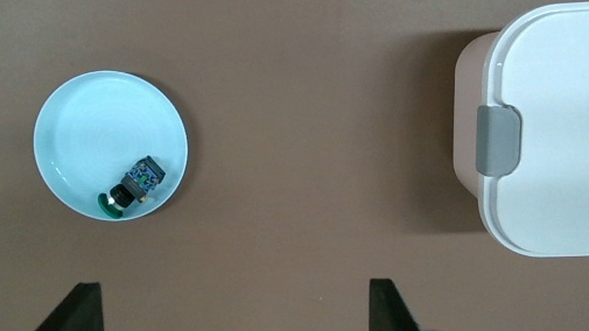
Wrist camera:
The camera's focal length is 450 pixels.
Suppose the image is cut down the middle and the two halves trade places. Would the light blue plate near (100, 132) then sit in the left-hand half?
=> No.
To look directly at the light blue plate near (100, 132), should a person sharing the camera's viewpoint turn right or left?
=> Left.
